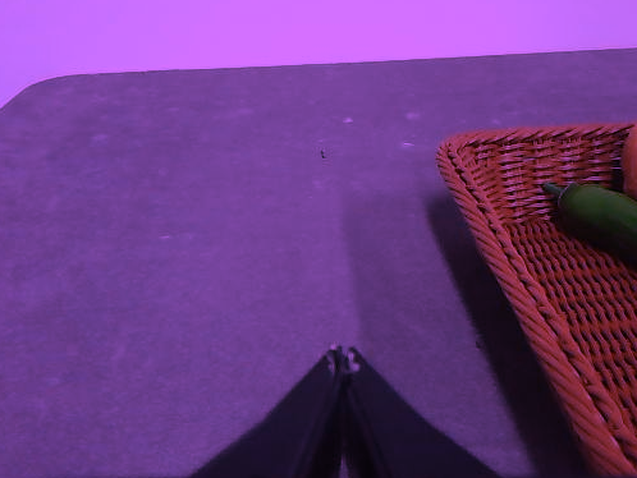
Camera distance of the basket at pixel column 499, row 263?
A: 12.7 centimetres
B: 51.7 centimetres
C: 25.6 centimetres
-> C
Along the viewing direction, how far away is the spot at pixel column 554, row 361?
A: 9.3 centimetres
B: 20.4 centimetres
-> B
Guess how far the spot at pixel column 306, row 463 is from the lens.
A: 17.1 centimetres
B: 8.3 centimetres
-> B
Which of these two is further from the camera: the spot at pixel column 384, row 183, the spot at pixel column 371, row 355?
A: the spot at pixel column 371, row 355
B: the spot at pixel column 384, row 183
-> B
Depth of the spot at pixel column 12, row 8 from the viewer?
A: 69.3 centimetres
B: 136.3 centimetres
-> A
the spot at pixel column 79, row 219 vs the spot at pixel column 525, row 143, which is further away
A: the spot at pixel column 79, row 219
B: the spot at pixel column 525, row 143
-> A
